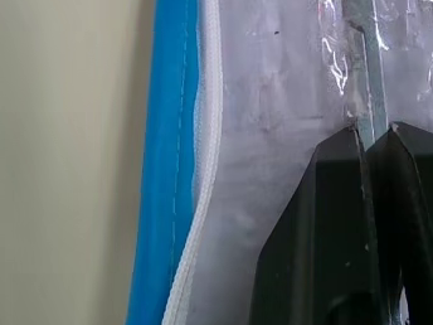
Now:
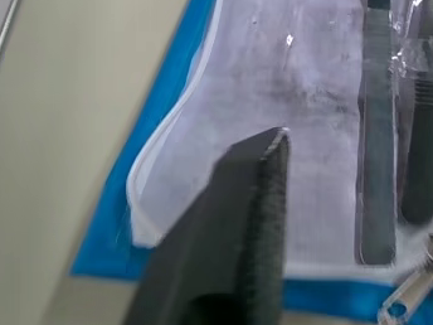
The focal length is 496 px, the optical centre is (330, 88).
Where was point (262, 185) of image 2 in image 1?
on the gripper
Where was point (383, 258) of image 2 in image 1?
out of view
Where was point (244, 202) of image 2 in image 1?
on the gripper
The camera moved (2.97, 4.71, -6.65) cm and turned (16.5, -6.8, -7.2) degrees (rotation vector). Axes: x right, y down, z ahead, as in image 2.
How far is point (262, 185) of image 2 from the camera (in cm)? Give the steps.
Match in image 1: it moves with the camera, so can't triangulate
Depth by eye ≈ 7.5 cm
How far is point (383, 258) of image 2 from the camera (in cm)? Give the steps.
Match in image 1: out of view, so can't triangulate
Depth by eye ≈ 14.2 cm
